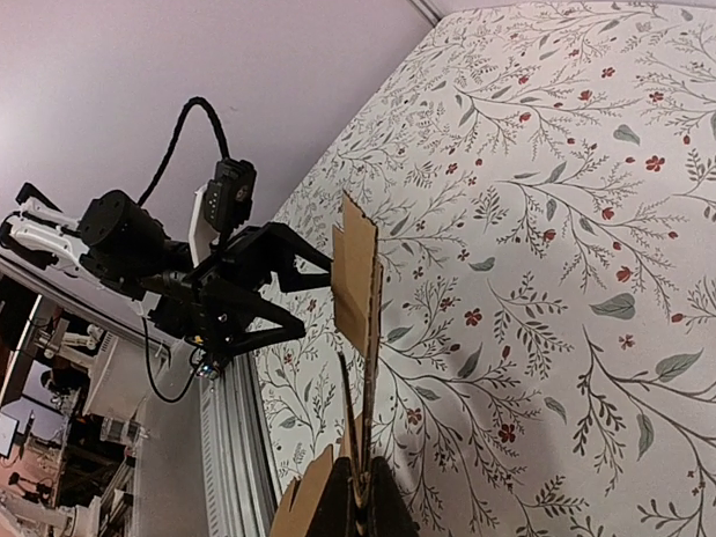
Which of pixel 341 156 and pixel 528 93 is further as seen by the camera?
pixel 341 156

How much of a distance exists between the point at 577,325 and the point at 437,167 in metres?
0.279

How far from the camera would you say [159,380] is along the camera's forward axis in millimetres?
915

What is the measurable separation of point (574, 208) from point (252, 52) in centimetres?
66.9

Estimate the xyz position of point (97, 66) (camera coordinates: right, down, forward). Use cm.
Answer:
(-50.7, -39.5, 58.4)

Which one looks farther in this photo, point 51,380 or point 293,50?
point 51,380

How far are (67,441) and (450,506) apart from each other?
3864mm

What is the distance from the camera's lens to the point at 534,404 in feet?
0.792

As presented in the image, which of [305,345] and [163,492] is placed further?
[163,492]

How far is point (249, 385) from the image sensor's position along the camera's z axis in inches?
21.48

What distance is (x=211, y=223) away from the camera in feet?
0.958

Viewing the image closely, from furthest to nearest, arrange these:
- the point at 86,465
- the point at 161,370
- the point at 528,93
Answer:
1. the point at 86,465
2. the point at 161,370
3. the point at 528,93

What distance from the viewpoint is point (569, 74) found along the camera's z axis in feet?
1.180

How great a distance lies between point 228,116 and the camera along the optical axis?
0.730m

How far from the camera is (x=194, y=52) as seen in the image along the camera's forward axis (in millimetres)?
646

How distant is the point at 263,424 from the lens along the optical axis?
471 mm

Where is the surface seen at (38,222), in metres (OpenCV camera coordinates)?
(-0.406, -0.059, 0.386)

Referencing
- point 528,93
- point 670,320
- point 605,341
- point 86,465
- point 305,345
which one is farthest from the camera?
point 86,465

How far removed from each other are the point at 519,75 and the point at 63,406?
4271 millimetres

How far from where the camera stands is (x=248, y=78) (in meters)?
0.706

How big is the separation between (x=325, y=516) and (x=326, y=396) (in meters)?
0.352

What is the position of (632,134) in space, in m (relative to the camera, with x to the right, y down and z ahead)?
(0.237, -0.115, 0.271)

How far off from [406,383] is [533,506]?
0.159 metres
